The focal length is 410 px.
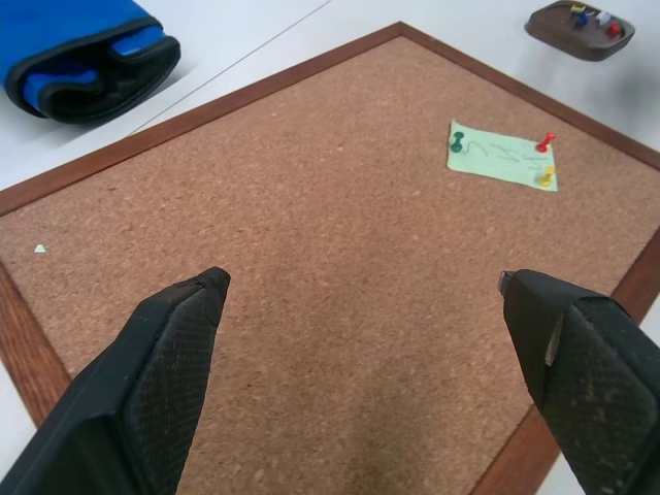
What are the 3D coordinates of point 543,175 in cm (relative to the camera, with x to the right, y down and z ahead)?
(14.0, -4.9, 26.4)

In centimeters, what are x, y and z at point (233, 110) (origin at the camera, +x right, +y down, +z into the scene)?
(-6.8, -9.9, 28.7)

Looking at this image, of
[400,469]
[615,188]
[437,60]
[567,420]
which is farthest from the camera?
[437,60]

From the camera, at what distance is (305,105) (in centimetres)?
29.7

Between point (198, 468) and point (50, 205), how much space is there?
0.17 m

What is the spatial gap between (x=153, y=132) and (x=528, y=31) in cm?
39.0

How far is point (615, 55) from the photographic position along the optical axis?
1.324 feet

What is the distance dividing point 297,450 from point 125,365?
0.12 m

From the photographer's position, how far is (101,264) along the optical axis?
0.674 feet

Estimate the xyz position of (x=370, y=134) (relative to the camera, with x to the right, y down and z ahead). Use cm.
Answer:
(2.8, -8.0, 28.1)

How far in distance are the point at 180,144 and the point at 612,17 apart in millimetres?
439

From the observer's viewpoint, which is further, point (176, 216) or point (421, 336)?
point (176, 216)

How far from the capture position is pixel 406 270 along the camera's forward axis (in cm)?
21.5

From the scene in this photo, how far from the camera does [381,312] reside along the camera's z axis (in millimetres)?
200

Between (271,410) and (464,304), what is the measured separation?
0.11 m

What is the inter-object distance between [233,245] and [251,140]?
0.286ft

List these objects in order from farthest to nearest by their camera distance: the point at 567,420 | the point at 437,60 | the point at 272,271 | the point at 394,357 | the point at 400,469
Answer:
1. the point at 437,60
2. the point at 272,271
3. the point at 394,357
4. the point at 400,469
5. the point at 567,420

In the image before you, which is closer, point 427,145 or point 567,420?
point 567,420

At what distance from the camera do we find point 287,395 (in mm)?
173

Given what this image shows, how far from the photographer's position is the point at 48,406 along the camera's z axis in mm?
163

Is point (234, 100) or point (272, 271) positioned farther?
point (234, 100)

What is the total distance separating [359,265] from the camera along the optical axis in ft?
0.71

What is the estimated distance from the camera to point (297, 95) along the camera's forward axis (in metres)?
0.30
